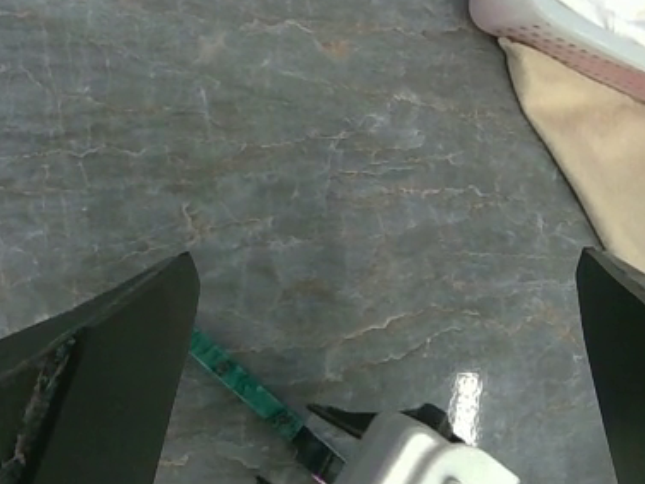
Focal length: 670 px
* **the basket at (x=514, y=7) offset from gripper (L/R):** right 75 millimeters
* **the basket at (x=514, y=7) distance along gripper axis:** 257 millimeters
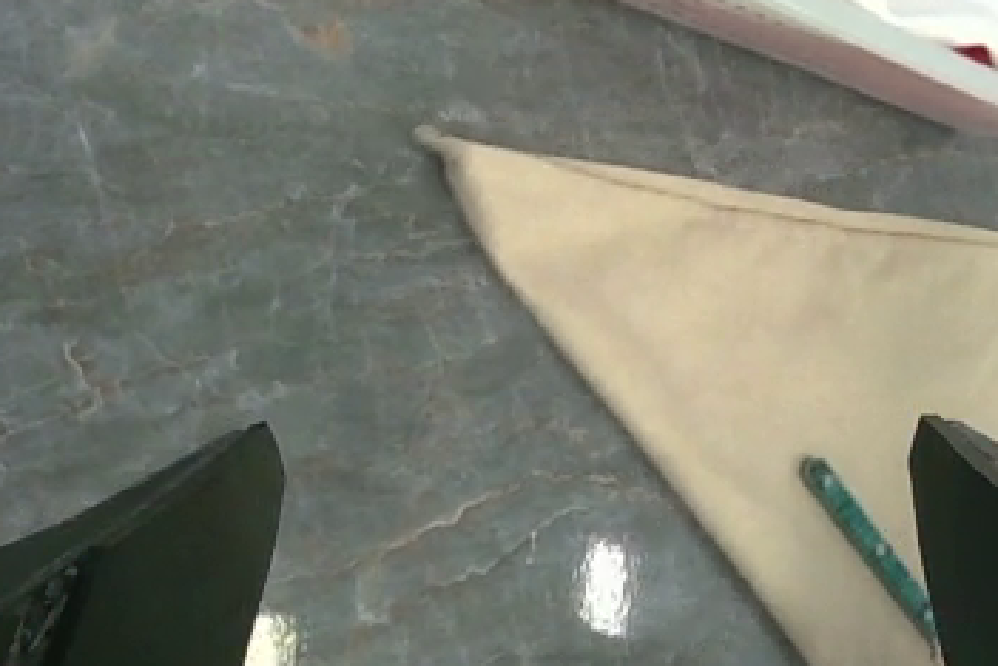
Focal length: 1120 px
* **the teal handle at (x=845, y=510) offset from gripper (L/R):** right 110 millimeters
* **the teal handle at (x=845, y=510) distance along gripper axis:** 167 millimeters
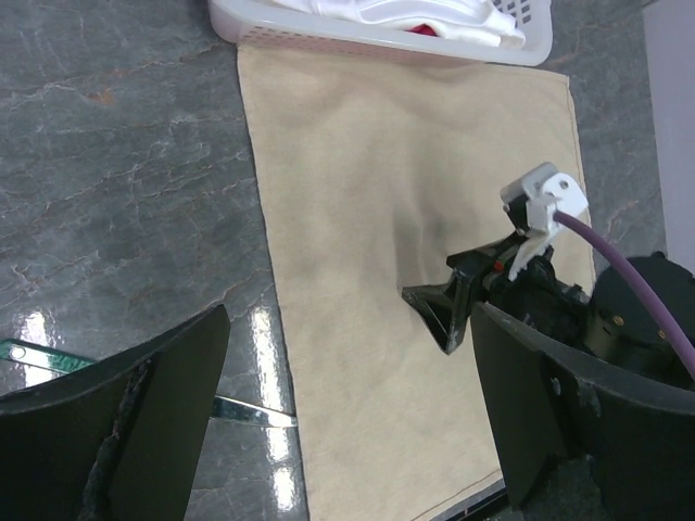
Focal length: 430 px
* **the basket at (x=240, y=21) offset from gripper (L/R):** left 69 millimeters
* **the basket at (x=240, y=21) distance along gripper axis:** 206 millimeters
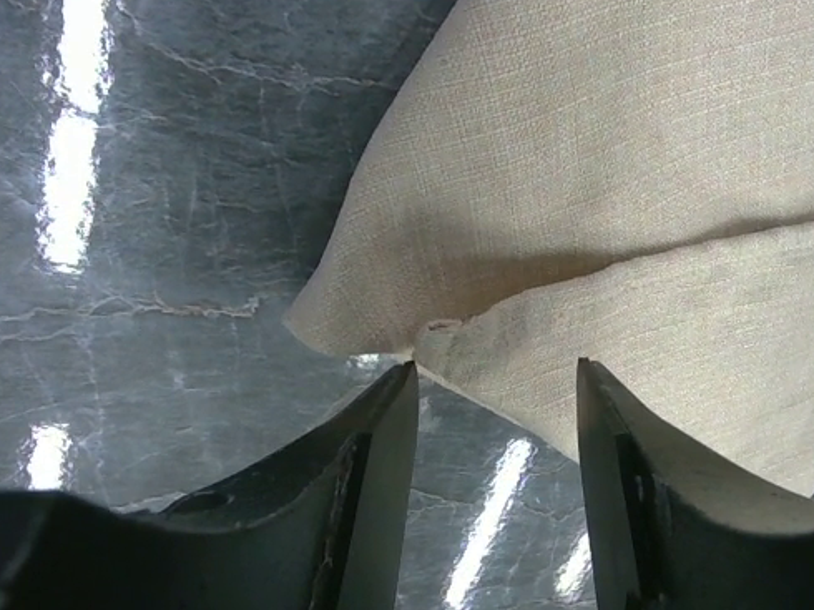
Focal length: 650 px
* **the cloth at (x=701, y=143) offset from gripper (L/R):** right 54 millimeters
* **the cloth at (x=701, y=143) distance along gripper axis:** 59 millimeters
